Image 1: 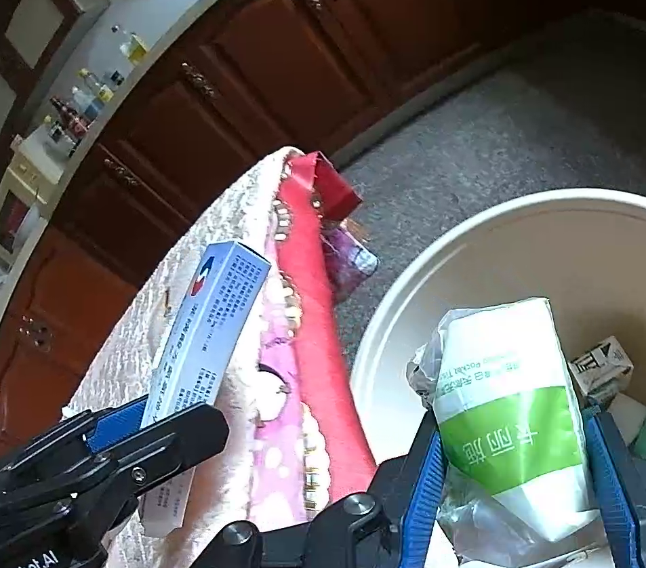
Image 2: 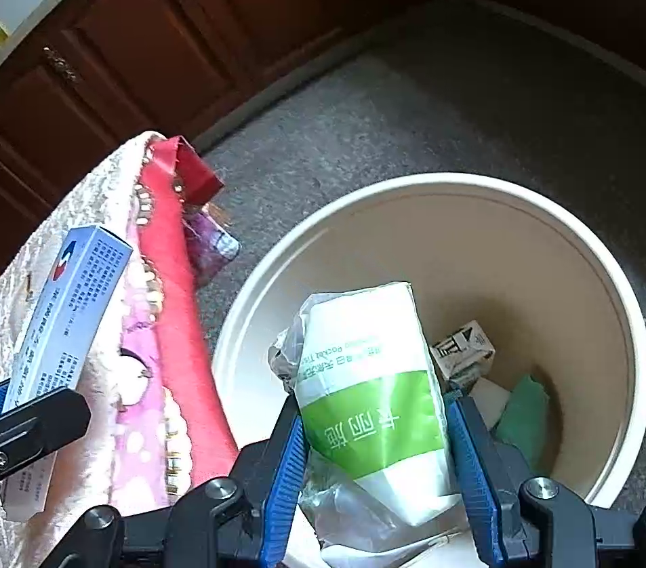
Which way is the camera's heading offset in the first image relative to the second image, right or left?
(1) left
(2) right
1
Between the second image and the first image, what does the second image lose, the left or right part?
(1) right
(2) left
2
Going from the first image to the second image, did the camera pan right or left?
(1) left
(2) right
2
